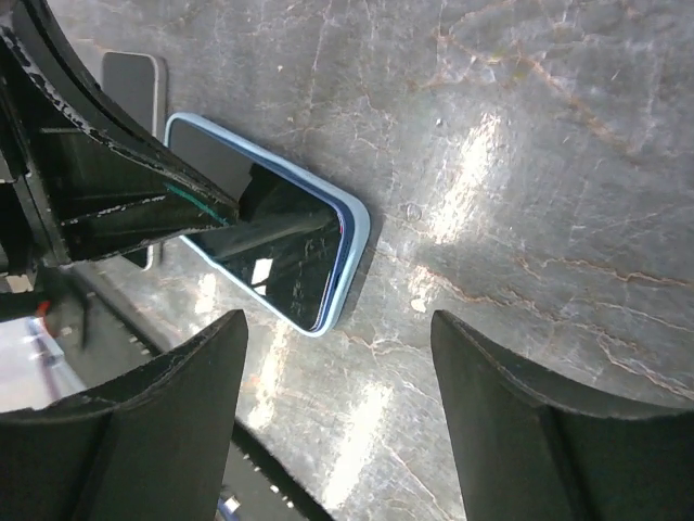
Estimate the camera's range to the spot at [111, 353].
15.2 inches
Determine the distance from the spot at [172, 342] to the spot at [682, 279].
12.2 inches
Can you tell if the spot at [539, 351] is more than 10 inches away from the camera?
No
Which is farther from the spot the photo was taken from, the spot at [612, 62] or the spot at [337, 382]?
The spot at [337, 382]
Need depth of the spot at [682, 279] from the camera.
5.2 inches
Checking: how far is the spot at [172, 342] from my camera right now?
12.7 inches
